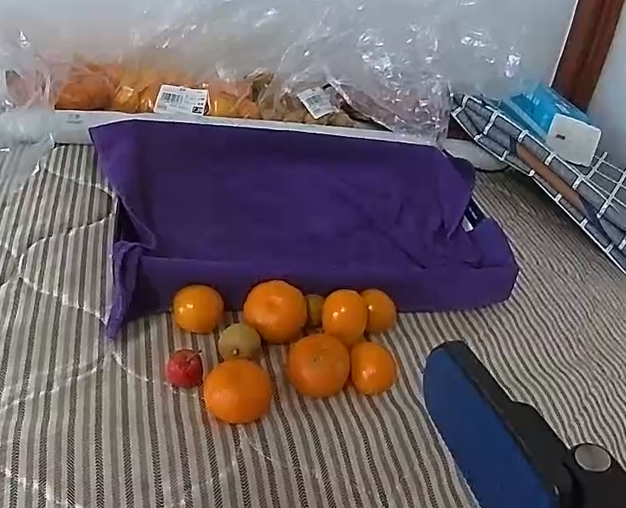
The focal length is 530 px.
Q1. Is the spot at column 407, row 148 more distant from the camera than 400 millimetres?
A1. Yes.

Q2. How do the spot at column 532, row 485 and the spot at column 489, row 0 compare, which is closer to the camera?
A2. spot at column 532, row 485

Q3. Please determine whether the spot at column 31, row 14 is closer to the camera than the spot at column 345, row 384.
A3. No.

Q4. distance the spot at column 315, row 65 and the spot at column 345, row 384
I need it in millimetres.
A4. 392

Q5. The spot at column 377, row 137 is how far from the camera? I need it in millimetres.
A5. 577

